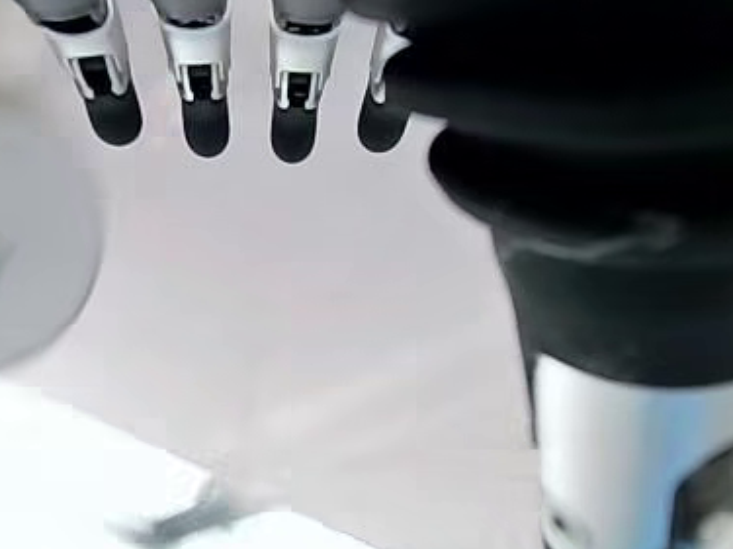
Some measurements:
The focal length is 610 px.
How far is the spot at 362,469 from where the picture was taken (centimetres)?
Around 87.1 cm.
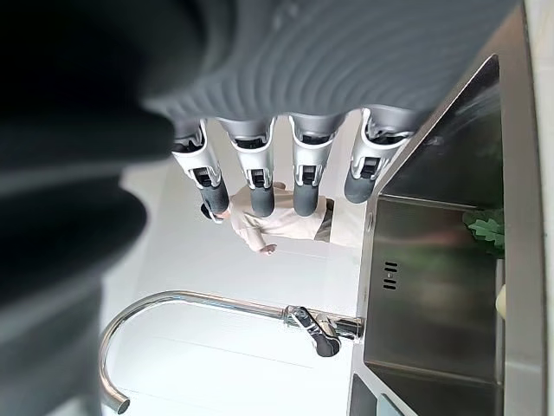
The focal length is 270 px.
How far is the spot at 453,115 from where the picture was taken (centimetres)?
Around 28.8 cm.
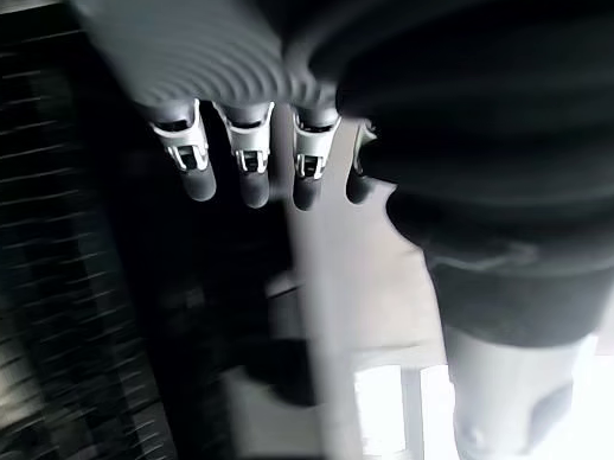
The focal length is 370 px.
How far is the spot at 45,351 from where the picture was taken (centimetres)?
Around 36.4 cm.
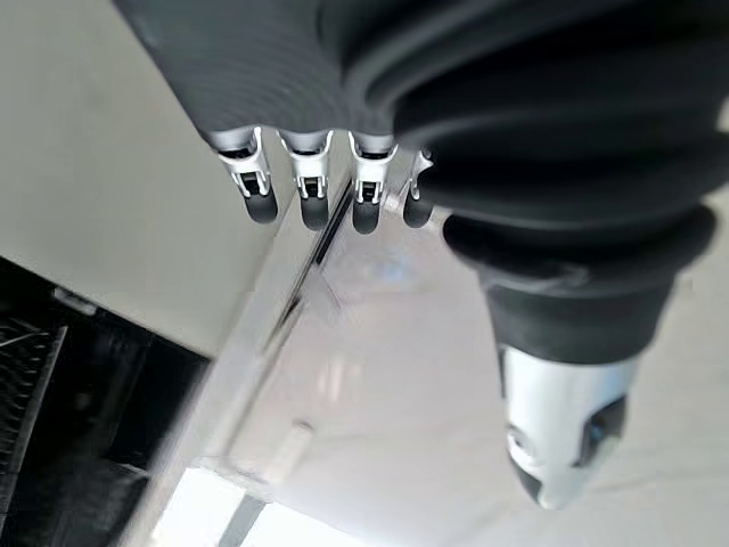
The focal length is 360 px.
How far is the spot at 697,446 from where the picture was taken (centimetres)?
Around 76.1 cm.
